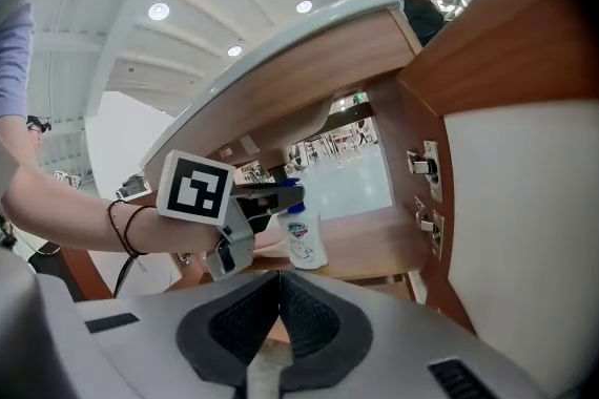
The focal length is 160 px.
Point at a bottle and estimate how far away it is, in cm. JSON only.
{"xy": [301, 225], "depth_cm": 24.2}
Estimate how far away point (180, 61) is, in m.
4.704
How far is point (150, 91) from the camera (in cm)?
524.4
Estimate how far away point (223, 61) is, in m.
5.753
